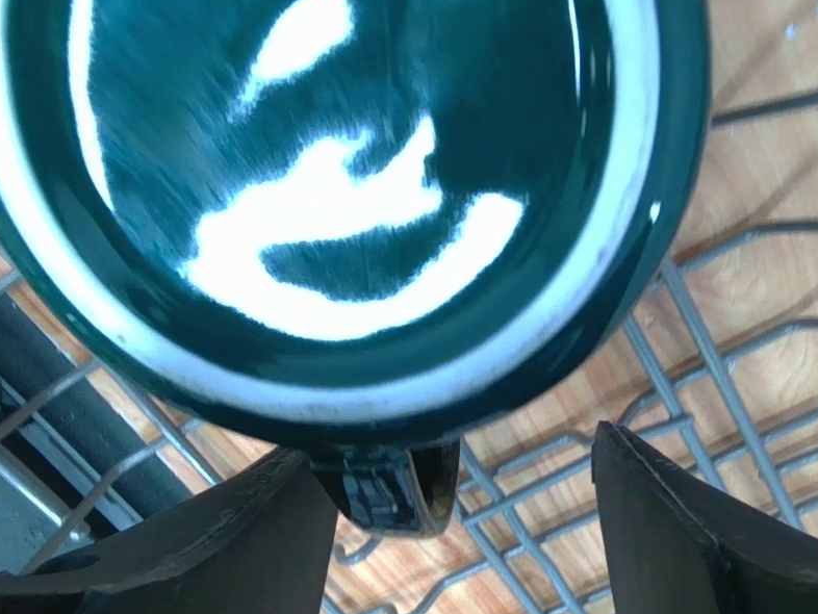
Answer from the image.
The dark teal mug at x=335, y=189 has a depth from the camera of 9 cm.
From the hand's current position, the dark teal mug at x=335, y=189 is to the left.
